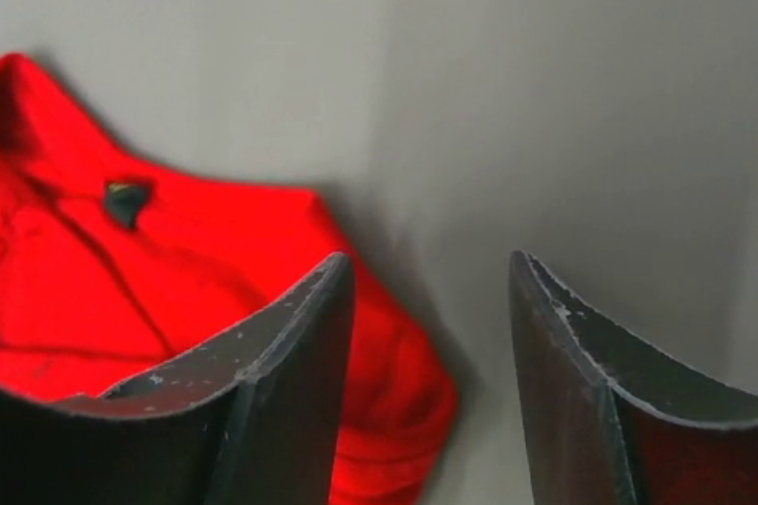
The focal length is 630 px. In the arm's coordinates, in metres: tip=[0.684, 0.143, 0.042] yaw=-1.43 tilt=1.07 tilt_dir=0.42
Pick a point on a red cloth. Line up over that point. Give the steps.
Red cloth: at (60, 302)
Going straight down, the gripper lands at: (453, 263)
Offset right in the image ≈ -0.148 m
Offset up in the image ≈ -0.014 m
Image right, in the arm's axes = (cos(yaw), sin(yaw)) = (cos(-1.43), sin(-1.43)) = (0.140, -0.990)
Image up, in the arm's axes = (-sin(yaw), cos(yaw)) = (0.990, 0.140)
Move = offset right × image right + offset up × image up = -0.148 × (0.140, -0.990) + (-0.014) × (0.990, 0.140) = (-0.035, 0.145) m
New position = tip + move = (0.684, 0.143) + (-0.035, 0.145) = (0.649, 0.288) m
Distance to move = √((-0.035)² + 0.145²) = 0.149 m
Lined up already (within 0.02 m)? 0.149 ≥ 0.02, so no
